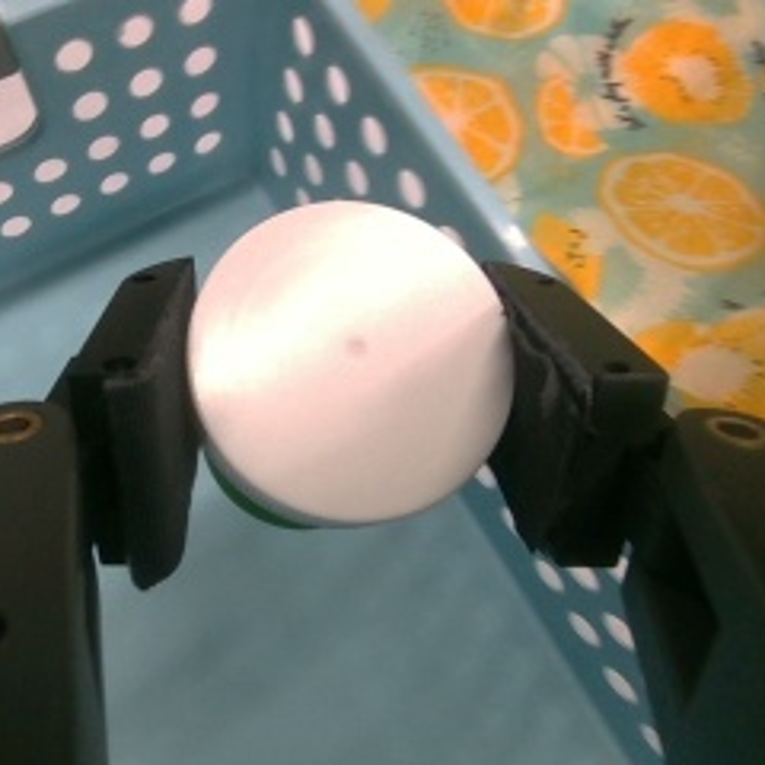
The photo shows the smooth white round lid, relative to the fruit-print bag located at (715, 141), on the left.
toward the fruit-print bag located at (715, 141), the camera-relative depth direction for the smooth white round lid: farther
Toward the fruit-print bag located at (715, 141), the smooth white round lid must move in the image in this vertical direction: up.
